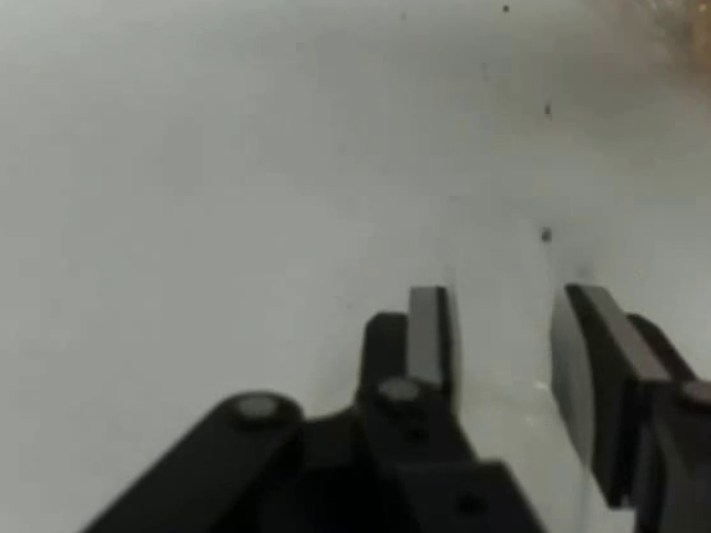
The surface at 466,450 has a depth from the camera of 11 cm.
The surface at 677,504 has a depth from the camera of 13 cm.
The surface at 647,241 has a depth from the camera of 27 cm.
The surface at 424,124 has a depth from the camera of 27 cm.
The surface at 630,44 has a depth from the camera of 28 cm.
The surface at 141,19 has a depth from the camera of 27 cm.
